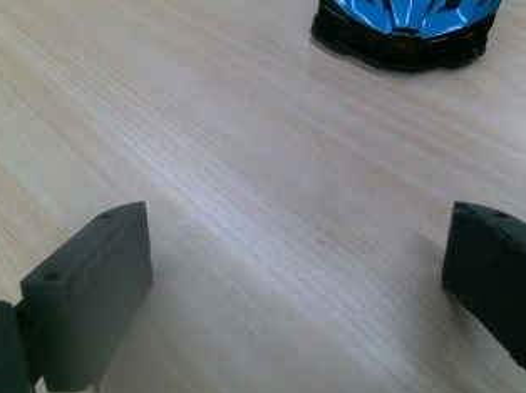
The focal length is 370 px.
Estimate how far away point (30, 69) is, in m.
0.143
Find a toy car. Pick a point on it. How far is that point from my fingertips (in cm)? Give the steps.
Where the fingertips would meet: pixel (292, 221), depth ≈ 11.2 cm
Toy car: pixel (411, 35), depth ≈ 12.7 cm
Ahead = object depth − fingertip depth = 12.7 − 11.2 = 1.5 cm
Right of the fingertips ≈ 4.3 cm
Down from the fingertips ≈ -6.4 cm
Distance = √(ahead² + right² + down²) = √(1.5² + 4.3² + (-6.4)²) = 7.9 cm
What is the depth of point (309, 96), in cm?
13.4
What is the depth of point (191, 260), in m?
0.105
